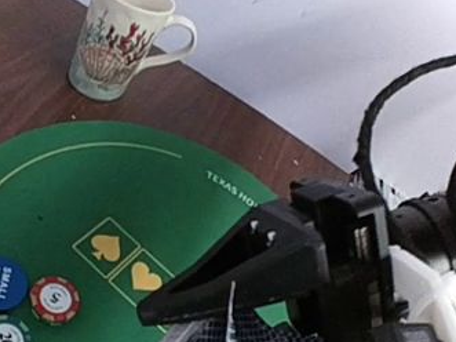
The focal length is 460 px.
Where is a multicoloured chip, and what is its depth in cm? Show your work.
Location: (54, 295)
Endpoints: (30, 299), (79, 299)
Size in pixels = 79 − 30 = 49 px
Actual size ≈ 4.0 cm
Distance from the camera = focal length × actual size ÷ size in pixels = 460 × 4.0 ÷ 49 = 37.6 cm
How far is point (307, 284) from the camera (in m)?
0.171
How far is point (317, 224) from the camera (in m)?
0.189
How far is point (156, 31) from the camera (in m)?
0.476
